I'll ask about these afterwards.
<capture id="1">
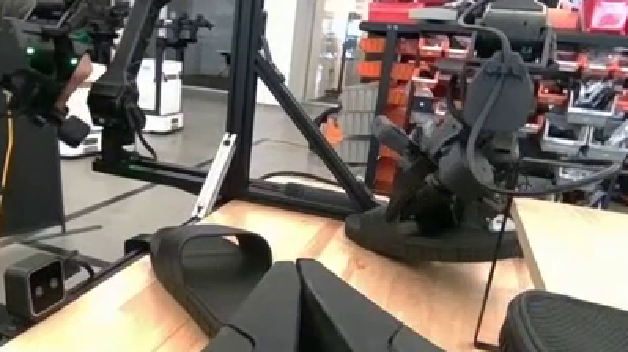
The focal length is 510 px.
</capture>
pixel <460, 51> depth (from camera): 2.05 meters.
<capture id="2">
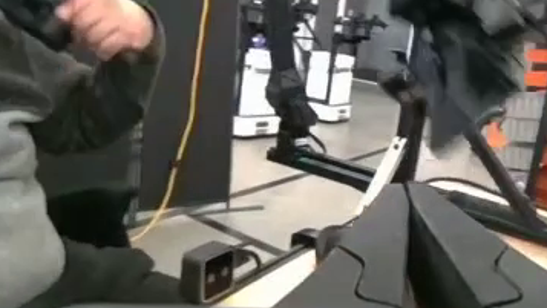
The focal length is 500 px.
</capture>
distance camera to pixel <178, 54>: 2.28 meters.
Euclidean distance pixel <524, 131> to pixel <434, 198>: 2.56 meters.
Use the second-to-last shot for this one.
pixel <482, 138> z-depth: 0.57 meters.
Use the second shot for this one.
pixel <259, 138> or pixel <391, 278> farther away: Pixel <259, 138>.
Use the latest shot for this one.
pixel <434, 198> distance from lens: 0.09 meters.
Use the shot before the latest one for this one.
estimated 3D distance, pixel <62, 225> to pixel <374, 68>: 1.72 meters.
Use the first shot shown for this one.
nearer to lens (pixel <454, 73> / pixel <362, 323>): Pixel <362, 323>.
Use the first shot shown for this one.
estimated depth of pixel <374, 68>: 2.55 meters.
